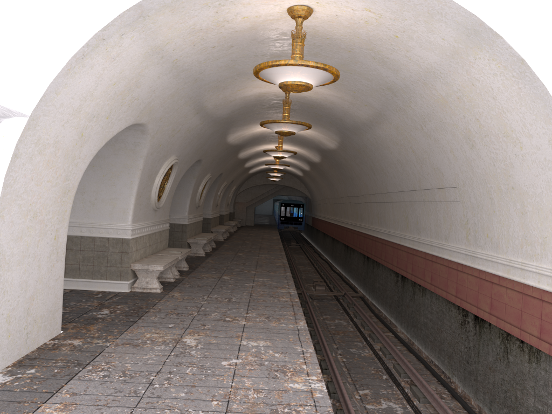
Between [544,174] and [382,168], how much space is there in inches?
251

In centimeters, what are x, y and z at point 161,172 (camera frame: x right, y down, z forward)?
(-234, -70, 976)

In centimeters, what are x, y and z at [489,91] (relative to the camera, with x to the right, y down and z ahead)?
(234, -127, 525)

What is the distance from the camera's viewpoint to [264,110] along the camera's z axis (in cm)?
1137

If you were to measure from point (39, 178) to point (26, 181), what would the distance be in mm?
241

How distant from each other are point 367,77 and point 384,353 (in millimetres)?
5092

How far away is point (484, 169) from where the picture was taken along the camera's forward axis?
6379 mm

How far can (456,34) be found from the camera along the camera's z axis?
191 inches

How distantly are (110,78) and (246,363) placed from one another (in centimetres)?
346

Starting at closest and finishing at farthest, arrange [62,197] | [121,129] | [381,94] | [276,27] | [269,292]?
[62,197]
[276,27]
[121,129]
[381,94]
[269,292]

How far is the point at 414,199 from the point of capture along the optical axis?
9.80 m

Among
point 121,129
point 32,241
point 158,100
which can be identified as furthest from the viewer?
point 158,100

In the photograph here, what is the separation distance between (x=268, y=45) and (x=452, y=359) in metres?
5.85

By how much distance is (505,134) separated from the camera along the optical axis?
5.50 m

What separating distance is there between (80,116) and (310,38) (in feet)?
10.3

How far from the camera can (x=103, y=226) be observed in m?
8.67

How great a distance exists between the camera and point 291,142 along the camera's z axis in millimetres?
17146

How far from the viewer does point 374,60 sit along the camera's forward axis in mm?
6619

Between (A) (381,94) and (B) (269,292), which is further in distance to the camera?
(B) (269,292)

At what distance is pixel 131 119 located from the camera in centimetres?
668

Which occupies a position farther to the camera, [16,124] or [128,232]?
[128,232]

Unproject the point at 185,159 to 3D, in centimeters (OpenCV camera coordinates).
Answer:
(-217, -113, 1148)

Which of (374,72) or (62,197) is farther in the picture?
(374,72)
